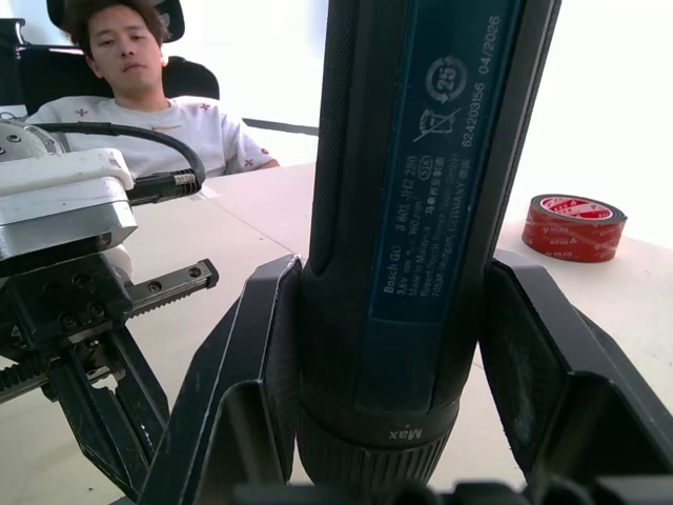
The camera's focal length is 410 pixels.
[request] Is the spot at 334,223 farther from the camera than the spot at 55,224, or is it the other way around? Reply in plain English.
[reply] Seen from the camera, of the spot at 334,223 and the spot at 55,224 the further one is the spot at 55,224.
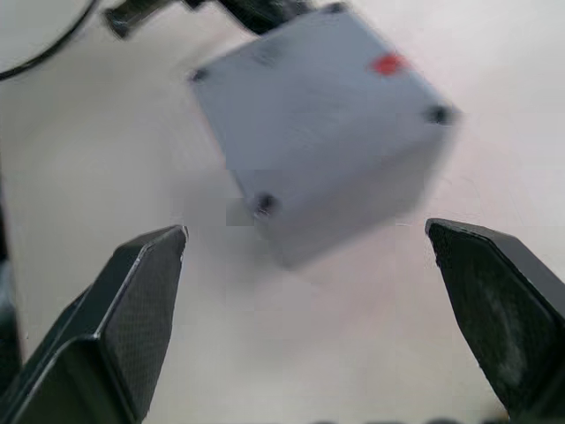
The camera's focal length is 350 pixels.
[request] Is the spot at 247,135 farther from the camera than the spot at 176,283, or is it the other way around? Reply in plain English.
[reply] Seen from the camera, of the spot at 247,135 and the spot at 176,283 the further one is the spot at 247,135.
